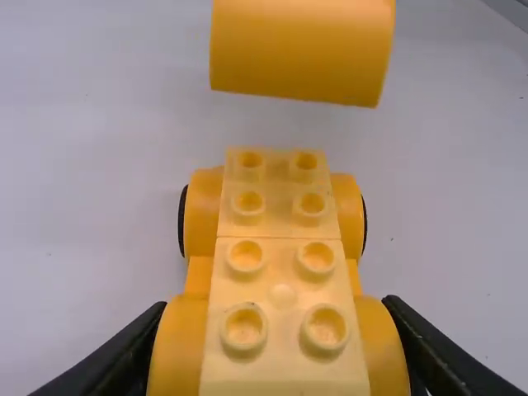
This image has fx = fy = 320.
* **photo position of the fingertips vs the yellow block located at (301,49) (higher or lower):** lower
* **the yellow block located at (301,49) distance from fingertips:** 2.8 in
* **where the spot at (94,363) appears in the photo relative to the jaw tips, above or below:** below
